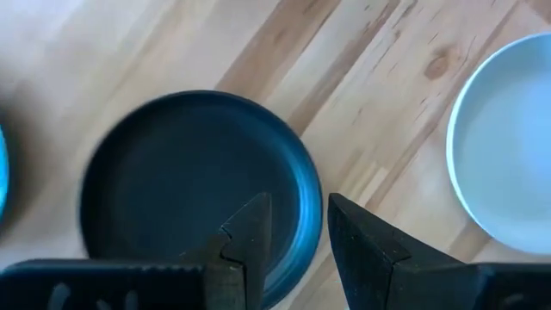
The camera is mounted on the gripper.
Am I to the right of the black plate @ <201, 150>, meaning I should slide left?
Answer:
Yes.
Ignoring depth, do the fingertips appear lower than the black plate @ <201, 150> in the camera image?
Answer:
Yes.
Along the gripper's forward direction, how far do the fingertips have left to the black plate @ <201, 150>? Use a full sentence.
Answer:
Only counting the approach direction, the black plate @ <201, 150> is forward of the fingertip plane by 135 mm.
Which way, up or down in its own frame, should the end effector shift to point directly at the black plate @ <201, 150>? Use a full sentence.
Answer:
To aim directly at the black plate @ <201, 150>, the end effector must shift, in its own frame, down.
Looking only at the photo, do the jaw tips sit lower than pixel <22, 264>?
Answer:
No.
